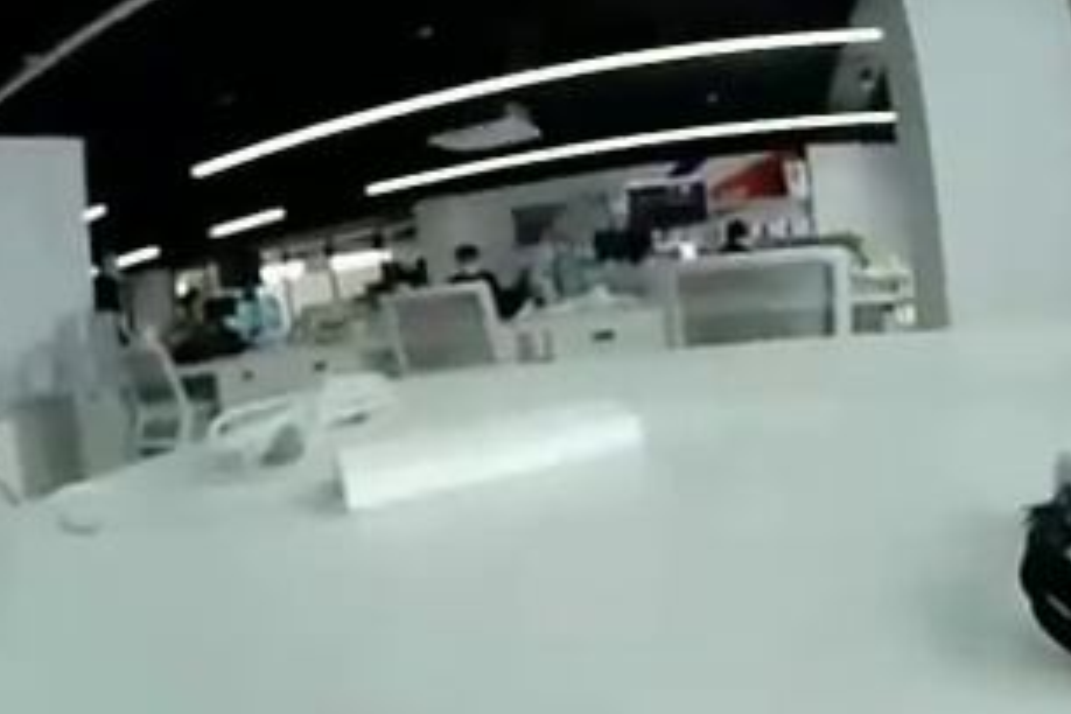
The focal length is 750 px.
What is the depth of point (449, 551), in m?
0.363
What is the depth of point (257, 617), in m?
0.298
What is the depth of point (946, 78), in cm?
236.5
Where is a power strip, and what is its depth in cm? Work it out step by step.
Pixel: (488, 449)
Edges: (336, 482), (642, 424)
Span in pixels = √((642 − 336)² + (482 − 424)²) = 311 px
Real span ≈ 21.0 cm
Distance = focal length × real span / span in pixels = 750 × 21.0 / 311 = 50.6 cm
